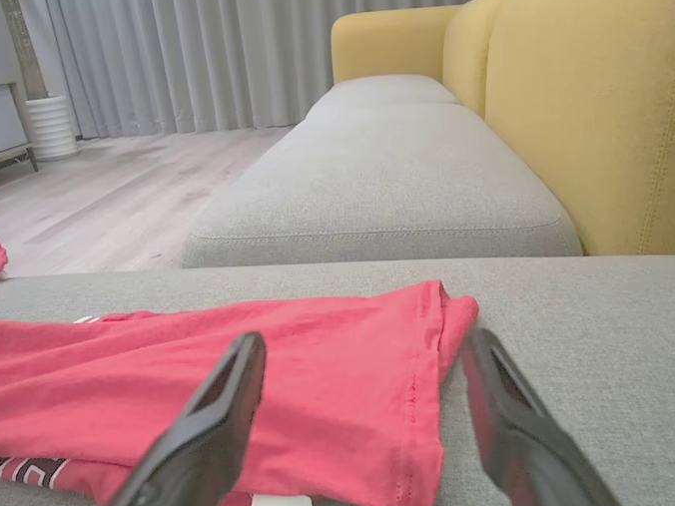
| farther one between the spot at (17, 164) and the spot at (480, 379) | the spot at (17, 164) |
| the spot at (437, 293) depth | 32.2 cm |
| distance camera to the spot at (436, 70) | 271.8 cm |
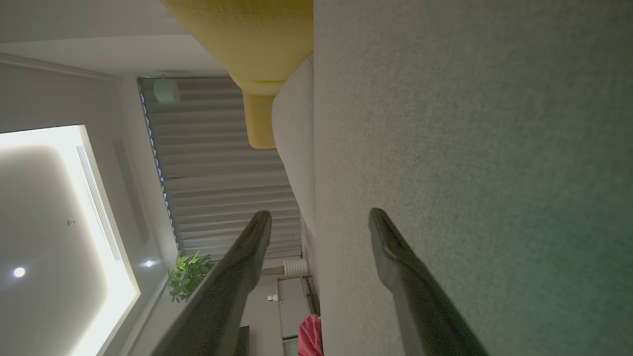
| farther one between the spot at (215, 86) and the spot at (236, 39) | the spot at (215, 86) |
| the spot at (59, 29) depth | 139.9 cm |
| distance camera to the spot at (272, 299) | 322.4 cm |
